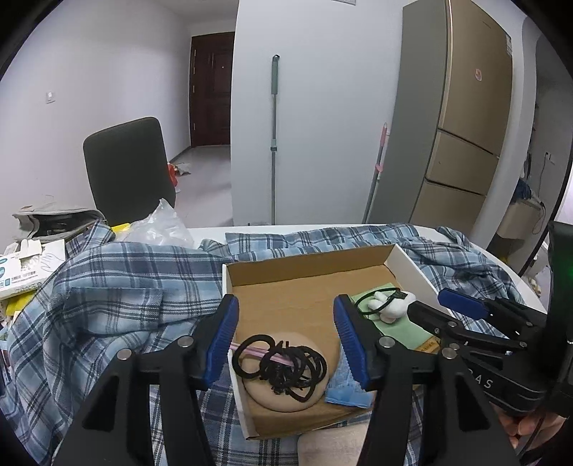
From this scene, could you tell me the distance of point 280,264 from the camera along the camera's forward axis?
10.24 inches

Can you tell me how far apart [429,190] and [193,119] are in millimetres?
3805

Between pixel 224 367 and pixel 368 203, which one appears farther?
pixel 368 203

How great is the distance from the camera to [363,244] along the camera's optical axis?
0.361 m

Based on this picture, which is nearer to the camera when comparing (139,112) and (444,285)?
(444,285)

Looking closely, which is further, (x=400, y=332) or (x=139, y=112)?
(x=139, y=112)

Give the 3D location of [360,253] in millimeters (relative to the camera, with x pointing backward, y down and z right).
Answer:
(-288, 16, 100)

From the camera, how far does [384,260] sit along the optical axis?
0.310 metres

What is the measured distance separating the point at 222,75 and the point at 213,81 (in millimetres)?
180

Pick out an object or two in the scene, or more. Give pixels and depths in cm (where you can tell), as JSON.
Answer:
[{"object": "open cardboard box", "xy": [308, 262], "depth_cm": 27.1}, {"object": "dark chair", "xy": [129, 169], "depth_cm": 67.6}, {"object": "clear plastic bag", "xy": [161, 226]}, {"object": "blue cloth", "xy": [347, 387], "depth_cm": 15.0}, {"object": "tall fridge", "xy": [466, 125]}, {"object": "white soft toy", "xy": [390, 308], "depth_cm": 18.8}]

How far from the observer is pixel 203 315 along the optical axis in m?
0.218

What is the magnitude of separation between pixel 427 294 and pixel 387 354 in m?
0.222

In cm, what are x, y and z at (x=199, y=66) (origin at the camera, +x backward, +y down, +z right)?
(-259.6, -294.0, -146.2)

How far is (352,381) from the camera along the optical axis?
0.153 meters

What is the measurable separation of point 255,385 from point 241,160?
124.7 centimetres

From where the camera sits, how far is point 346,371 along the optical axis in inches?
6.38

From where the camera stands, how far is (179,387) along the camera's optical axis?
53mm

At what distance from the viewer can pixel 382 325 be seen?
0.659ft
